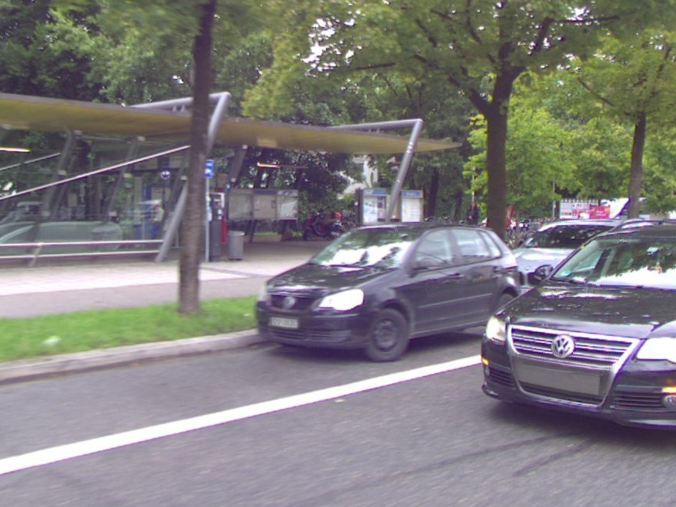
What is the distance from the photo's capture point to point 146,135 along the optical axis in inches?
846

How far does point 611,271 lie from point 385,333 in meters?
2.25

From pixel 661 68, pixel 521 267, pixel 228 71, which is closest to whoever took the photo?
pixel 521 267

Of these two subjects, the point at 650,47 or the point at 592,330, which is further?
the point at 650,47

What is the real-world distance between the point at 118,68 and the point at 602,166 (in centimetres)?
2197

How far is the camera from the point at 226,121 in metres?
20.6

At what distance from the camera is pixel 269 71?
14.0 metres

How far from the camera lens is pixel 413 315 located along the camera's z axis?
28.8ft

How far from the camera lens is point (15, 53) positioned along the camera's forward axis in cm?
3041

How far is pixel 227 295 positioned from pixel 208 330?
104 inches

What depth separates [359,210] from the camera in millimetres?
24679

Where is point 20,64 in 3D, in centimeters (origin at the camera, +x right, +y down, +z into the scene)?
(-1348, -774, 3084)

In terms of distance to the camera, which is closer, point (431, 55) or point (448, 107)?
point (431, 55)

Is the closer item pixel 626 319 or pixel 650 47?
pixel 626 319

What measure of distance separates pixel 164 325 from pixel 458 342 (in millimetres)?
3555

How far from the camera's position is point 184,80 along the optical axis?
29403 millimetres

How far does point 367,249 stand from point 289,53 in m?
4.81

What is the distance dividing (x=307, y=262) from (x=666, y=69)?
1416 centimetres

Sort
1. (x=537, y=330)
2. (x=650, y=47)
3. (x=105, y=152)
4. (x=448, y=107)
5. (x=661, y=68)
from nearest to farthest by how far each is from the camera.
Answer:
1. (x=537, y=330)
2. (x=650, y=47)
3. (x=661, y=68)
4. (x=105, y=152)
5. (x=448, y=107)

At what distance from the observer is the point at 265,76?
1405 centimetres

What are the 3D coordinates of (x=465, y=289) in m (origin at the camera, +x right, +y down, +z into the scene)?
(1.46, 0.40, 9.43)

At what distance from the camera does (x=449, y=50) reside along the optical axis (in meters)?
14.9

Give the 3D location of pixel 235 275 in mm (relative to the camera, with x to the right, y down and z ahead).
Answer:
(-2117, 431, 15776)
